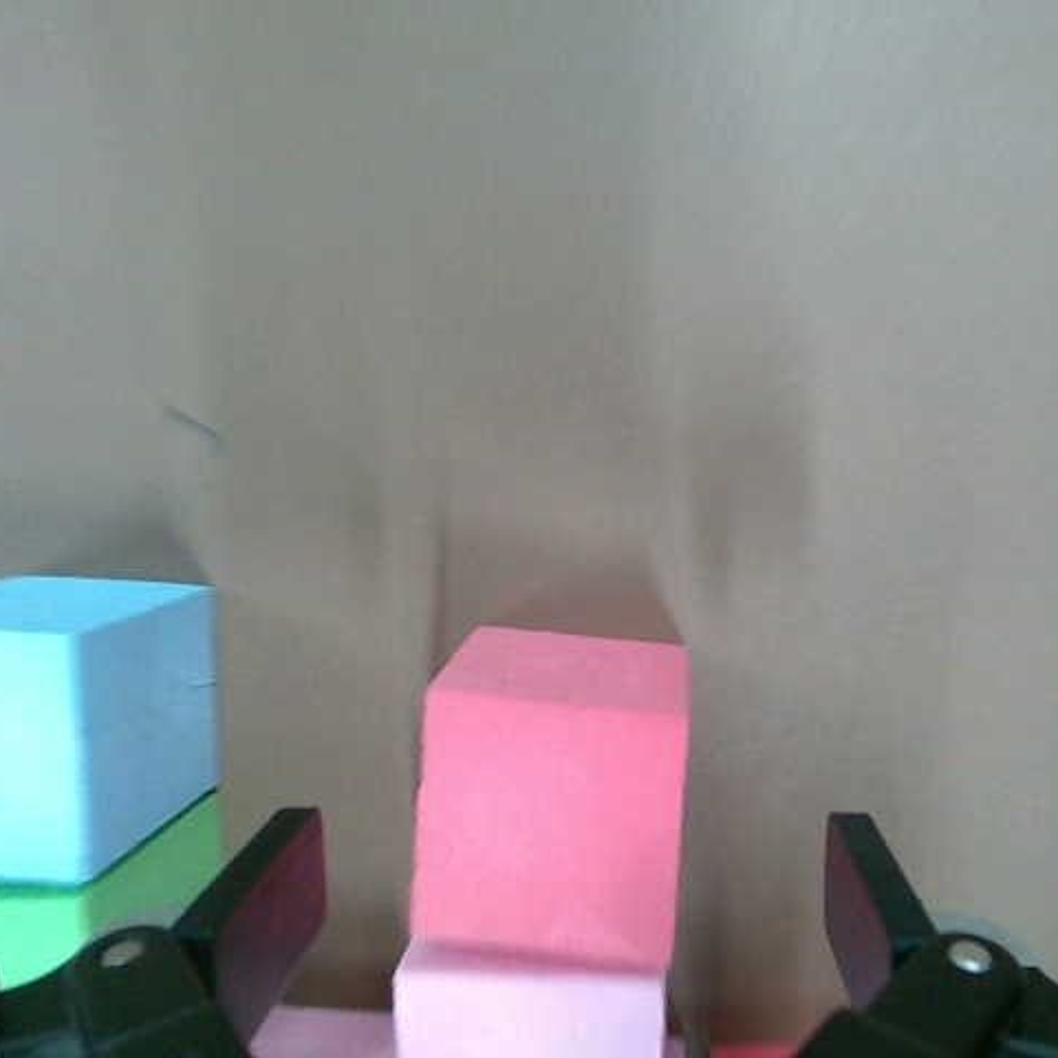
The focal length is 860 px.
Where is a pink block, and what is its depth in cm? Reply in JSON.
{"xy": [549, 799], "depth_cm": 17.9}
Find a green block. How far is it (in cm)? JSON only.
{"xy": [27, 931], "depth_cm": 19.2}
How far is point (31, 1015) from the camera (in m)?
0.10
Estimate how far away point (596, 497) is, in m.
0.24
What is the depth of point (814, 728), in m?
0.24
